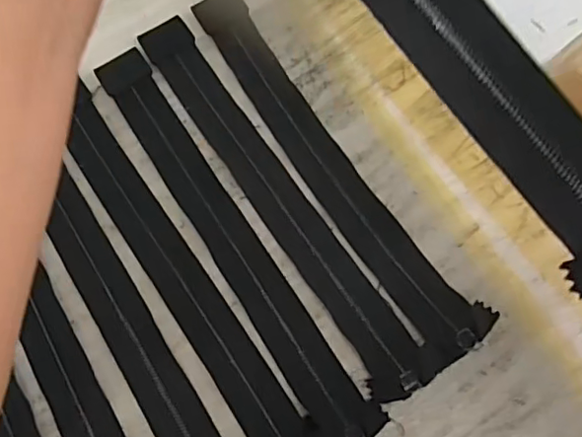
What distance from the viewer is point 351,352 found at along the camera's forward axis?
0.34 m

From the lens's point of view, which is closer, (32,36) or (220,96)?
(32,36)

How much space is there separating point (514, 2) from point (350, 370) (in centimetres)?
28.9

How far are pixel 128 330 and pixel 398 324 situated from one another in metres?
0.16

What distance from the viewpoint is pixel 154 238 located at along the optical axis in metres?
0.36

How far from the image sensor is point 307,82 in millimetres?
401

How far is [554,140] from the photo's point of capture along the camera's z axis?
0.22 m

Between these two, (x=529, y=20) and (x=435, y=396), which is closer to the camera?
(x=435, y=396)

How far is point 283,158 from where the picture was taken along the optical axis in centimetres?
38.0

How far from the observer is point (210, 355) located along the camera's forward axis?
1.099 ft

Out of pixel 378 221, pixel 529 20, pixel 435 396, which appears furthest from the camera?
pixel 529 20

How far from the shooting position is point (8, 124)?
17.6 cm

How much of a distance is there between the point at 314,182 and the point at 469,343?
131 mm

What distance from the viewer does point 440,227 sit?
36.6cm

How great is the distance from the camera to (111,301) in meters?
0.34

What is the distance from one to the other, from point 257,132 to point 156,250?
105mm

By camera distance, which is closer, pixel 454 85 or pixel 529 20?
pixel 454 85

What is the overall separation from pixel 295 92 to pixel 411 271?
143mm

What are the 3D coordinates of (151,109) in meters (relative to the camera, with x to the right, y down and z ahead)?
(-0.097, -0.075, 0.389)

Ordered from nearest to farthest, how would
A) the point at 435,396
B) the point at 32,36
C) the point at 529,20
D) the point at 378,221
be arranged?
the point at 32,36
the point at 435,396
the point at 378,221
the point at 529,20

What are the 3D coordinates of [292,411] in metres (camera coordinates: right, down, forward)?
(0.000, 0.107, 0.321)

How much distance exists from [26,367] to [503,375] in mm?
275

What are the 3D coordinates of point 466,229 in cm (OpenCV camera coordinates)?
(10.6, 0.6, 36.5)
